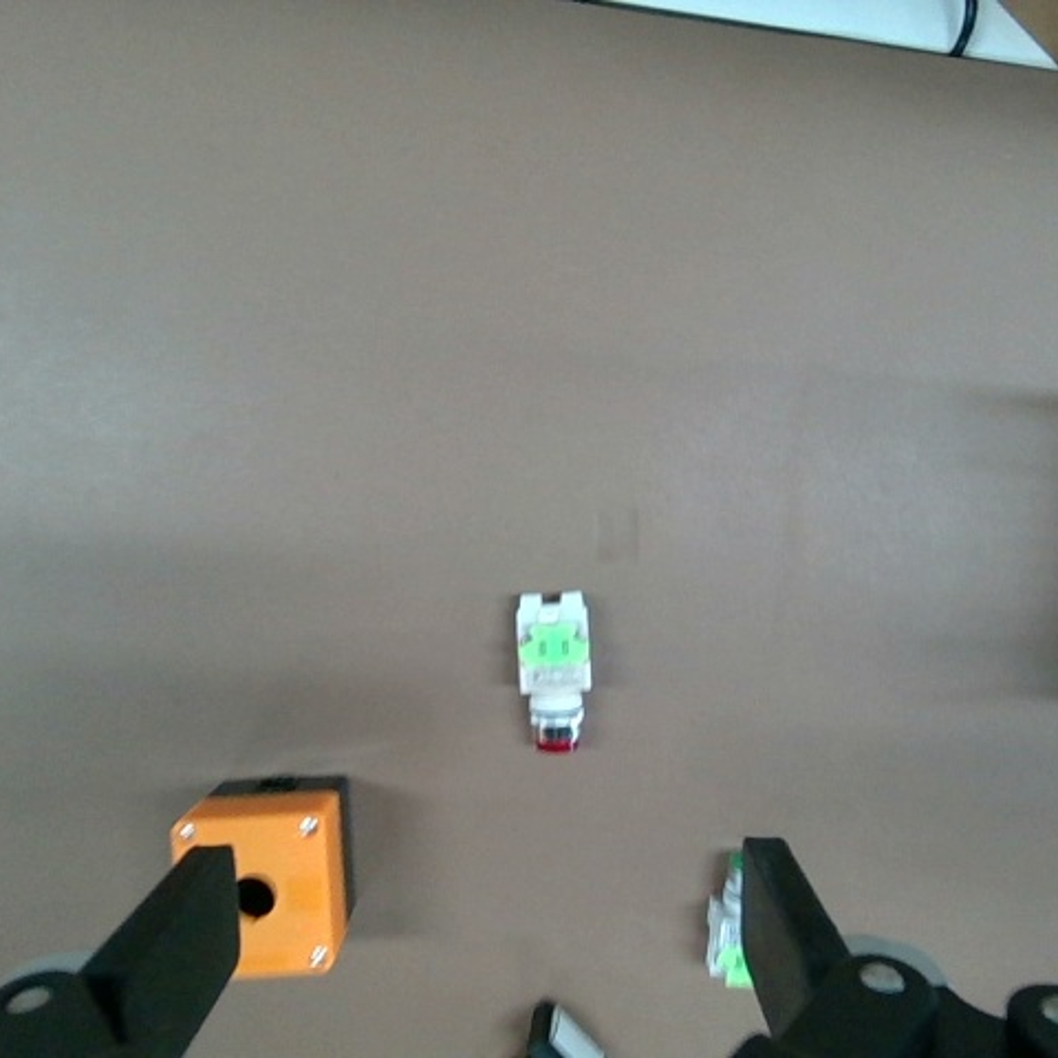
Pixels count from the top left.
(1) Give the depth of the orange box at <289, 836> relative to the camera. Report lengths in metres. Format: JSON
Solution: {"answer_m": 0.402}
